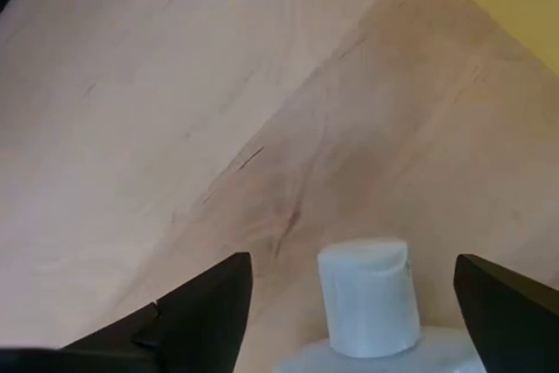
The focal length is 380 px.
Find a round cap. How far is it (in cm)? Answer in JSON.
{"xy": [364, 266], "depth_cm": 11.7}
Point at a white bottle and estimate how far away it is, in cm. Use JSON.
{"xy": [387, 366], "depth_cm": 11.5}
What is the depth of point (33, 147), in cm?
14.1
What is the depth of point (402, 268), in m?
0.120
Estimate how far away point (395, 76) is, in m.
0.124
